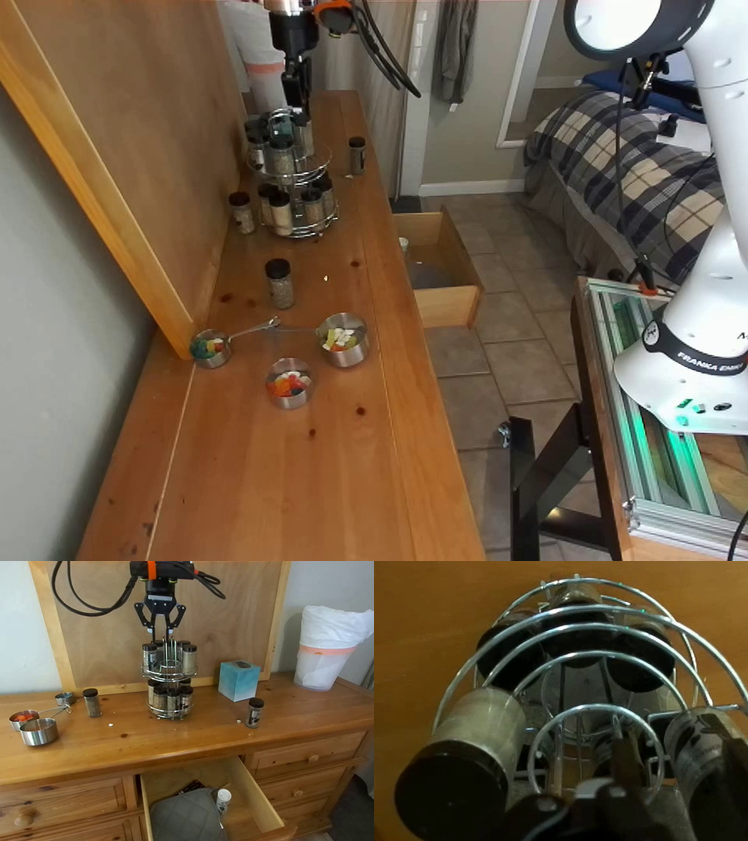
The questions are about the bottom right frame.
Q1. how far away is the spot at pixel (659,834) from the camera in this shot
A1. Looks like 9.7 cm.

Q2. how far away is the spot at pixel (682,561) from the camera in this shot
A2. Looks like 37.0 cm.

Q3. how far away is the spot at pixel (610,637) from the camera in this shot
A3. Looks like 25.7 cm.

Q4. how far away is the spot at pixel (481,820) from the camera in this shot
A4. Looks like 19.9 cm.

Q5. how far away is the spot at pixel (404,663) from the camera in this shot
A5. Looks like 40.1 cm.

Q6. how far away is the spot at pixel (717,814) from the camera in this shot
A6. Looks like 19.0 cm.

